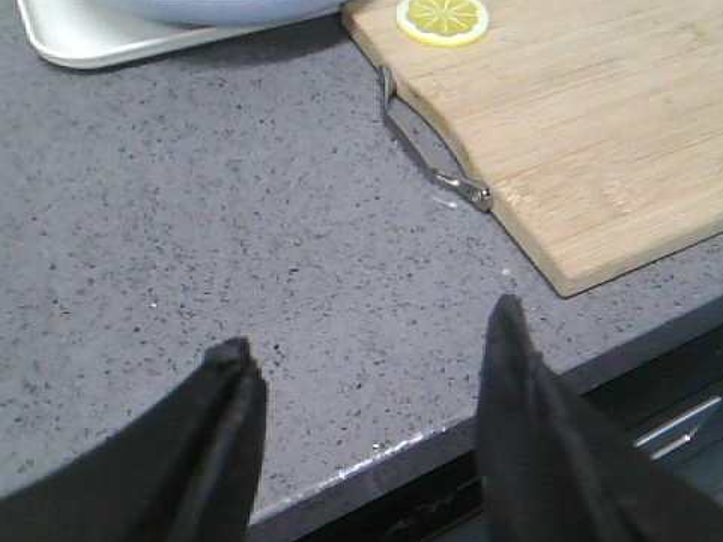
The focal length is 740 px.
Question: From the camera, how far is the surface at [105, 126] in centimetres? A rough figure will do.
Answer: Approximately 40 centimeters.

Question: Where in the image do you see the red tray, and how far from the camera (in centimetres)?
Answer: I can't spot any red tray.

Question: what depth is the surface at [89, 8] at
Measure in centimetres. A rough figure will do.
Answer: Approximately 46 centimeters.

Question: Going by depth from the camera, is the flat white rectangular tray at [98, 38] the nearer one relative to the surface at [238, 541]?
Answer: No.

